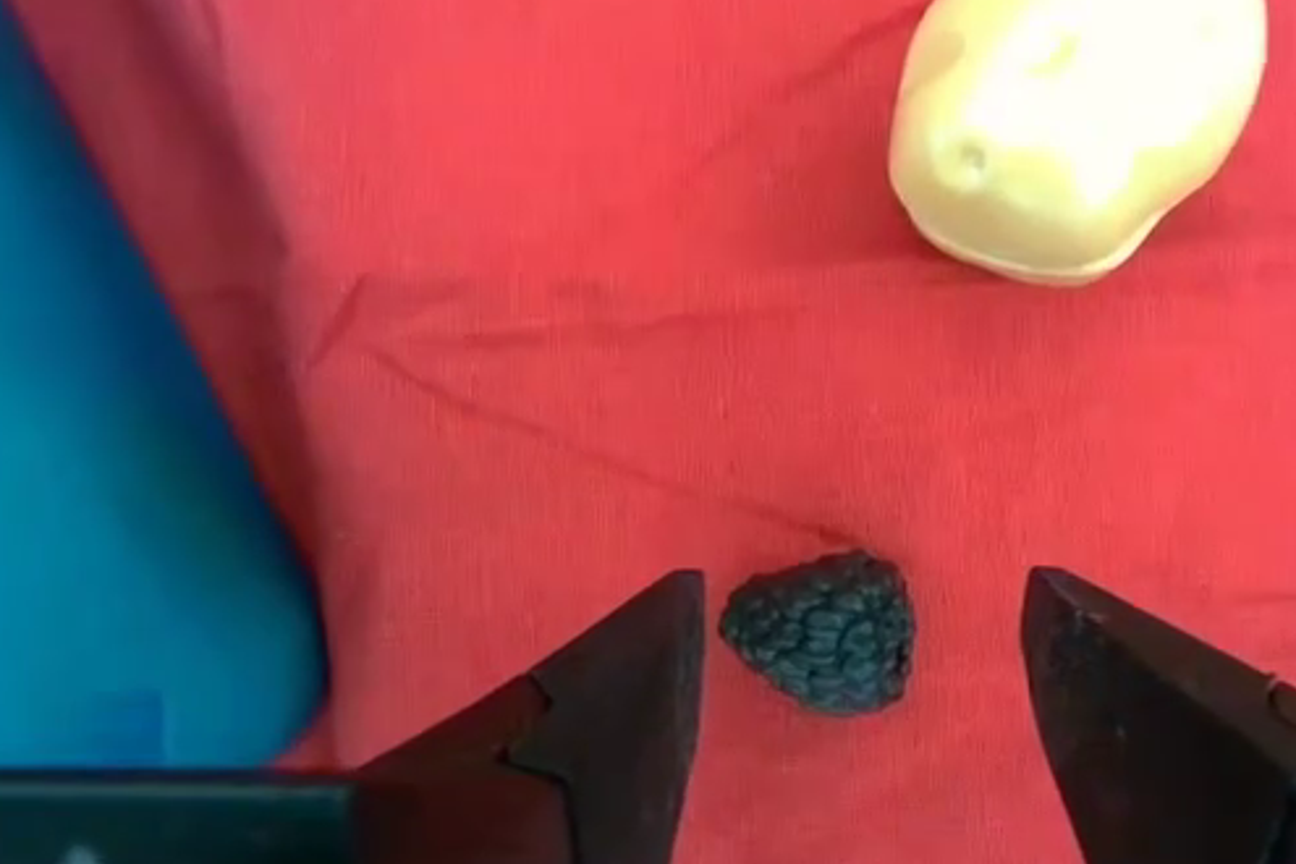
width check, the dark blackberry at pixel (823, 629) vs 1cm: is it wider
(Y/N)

Y

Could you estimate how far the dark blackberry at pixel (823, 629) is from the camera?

11.7cm

